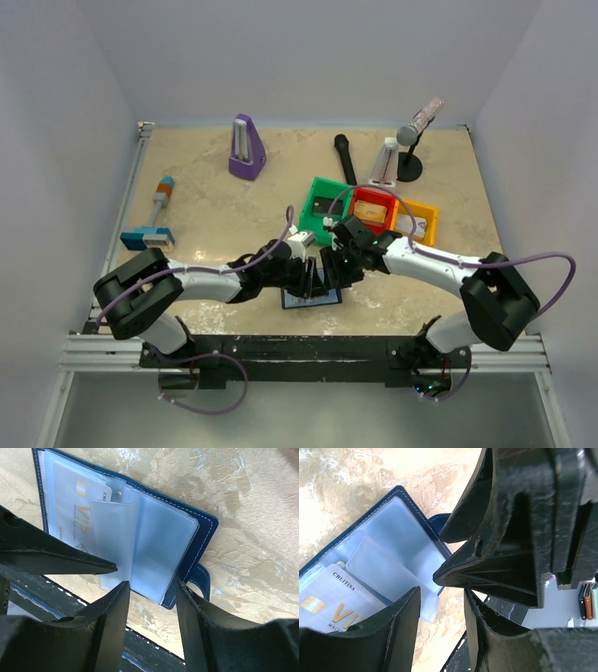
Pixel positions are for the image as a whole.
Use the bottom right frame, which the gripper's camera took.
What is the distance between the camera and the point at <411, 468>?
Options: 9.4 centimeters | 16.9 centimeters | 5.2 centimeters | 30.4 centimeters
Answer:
16.9 centimeters
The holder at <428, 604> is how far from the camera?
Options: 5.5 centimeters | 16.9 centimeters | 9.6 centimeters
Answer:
16.9 centimeters
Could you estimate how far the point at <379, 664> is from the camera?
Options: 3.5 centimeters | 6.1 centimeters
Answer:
6.1 centimeters
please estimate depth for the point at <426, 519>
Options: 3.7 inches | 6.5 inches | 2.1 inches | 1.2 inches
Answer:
6.5 inches
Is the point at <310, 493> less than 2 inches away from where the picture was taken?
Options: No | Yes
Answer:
No
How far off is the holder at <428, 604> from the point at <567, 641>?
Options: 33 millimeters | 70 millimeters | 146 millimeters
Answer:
146 millimeters
